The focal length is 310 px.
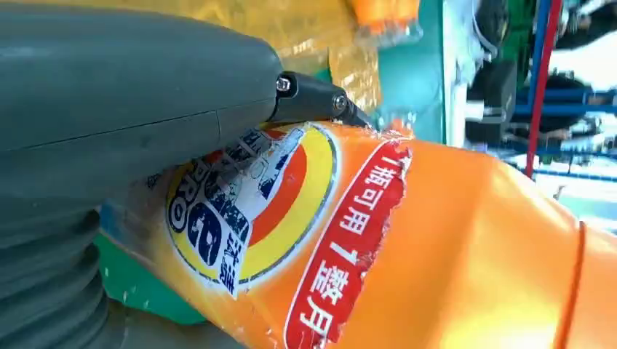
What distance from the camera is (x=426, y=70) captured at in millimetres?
706

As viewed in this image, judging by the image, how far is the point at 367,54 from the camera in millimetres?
485

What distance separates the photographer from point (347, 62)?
451mm

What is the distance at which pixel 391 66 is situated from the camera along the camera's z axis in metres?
0.58

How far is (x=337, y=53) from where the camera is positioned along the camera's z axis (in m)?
0.43

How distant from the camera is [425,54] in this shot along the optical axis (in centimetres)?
68.6

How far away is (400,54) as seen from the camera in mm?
598

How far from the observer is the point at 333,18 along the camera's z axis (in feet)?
1.35
